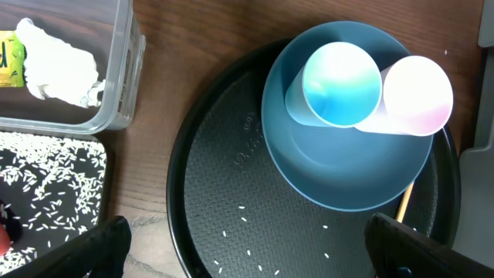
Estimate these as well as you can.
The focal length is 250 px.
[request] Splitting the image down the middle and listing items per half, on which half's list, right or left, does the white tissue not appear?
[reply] right
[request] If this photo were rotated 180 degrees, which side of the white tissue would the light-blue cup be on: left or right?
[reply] left
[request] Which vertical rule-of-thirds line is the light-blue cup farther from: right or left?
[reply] left
